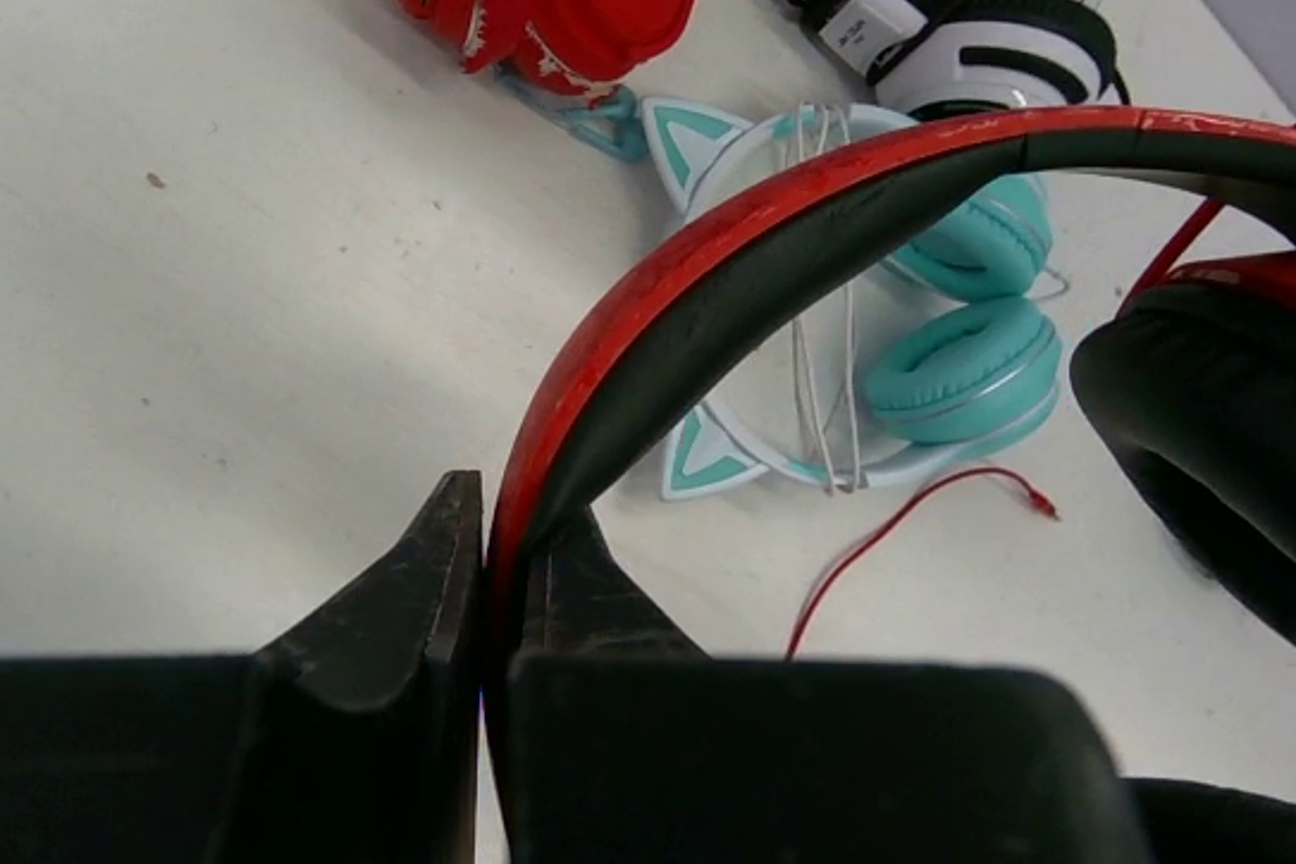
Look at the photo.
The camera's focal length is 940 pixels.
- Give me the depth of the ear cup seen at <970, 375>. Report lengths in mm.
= 408
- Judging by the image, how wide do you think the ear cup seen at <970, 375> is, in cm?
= 8.3
